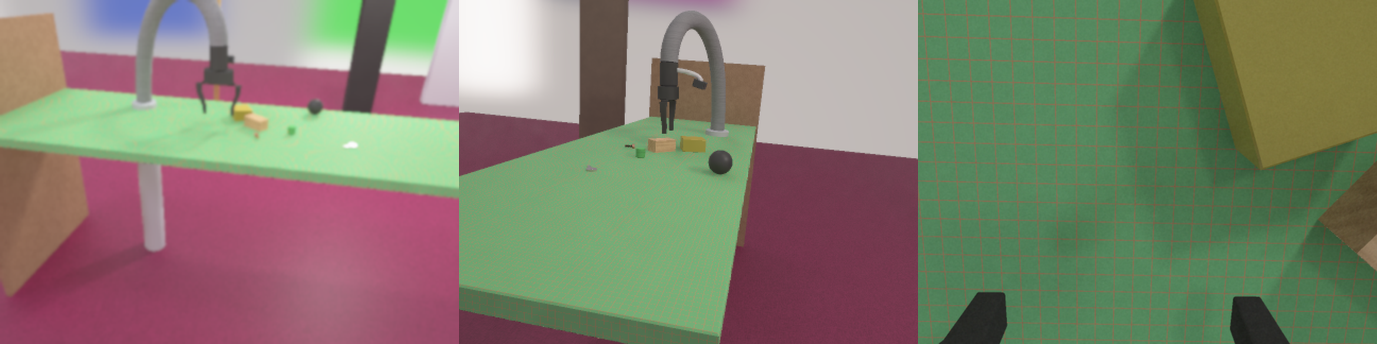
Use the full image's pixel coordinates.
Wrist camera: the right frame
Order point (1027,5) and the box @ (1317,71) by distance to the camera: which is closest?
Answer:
box @ (1317,71)
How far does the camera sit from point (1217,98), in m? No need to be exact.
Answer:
0.18
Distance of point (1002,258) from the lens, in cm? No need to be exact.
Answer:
19
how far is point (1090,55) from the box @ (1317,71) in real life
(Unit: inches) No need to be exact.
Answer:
3
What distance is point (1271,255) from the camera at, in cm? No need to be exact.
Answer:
20
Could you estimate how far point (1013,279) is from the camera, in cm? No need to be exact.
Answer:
20
